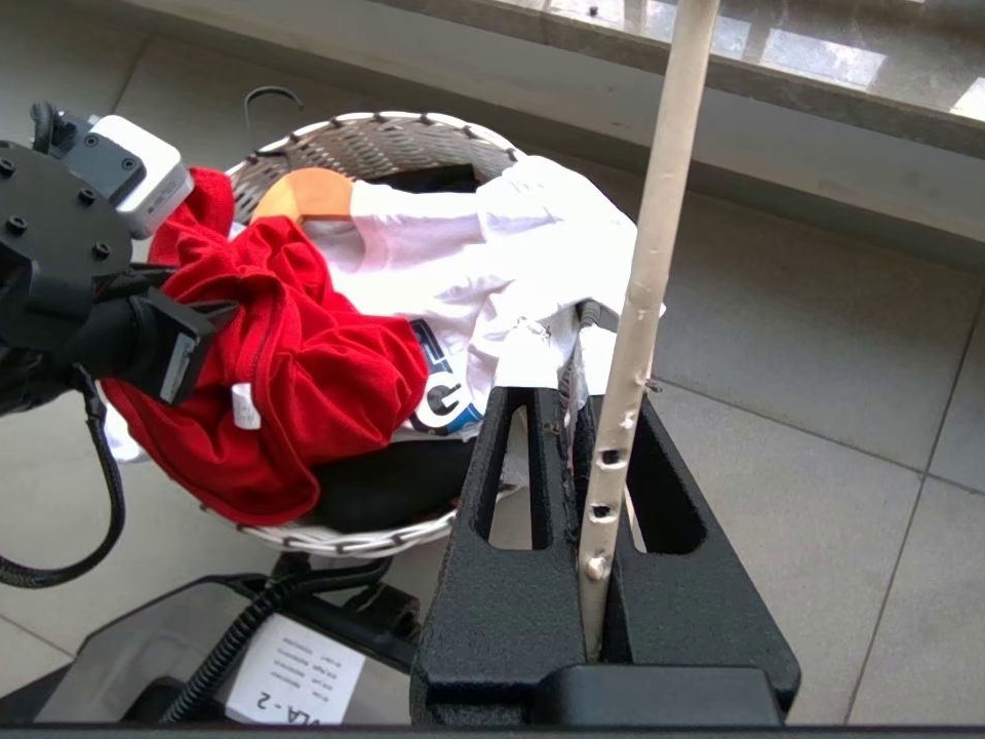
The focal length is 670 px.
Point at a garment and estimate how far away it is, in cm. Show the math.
Pixel: (326, 360)
Edge pixels: (157, 462), (324, 266)
Apparent size = √((324 - 157)² + (462 - 266)²) = 257 px
Physical size ≈ 18.2 cm
Depth = focal length × physical size / apparent size = 670 × 18.2 / 257 = 47.4 cm
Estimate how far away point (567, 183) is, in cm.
47.3
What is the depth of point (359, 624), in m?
0.581
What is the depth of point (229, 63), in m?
0.981
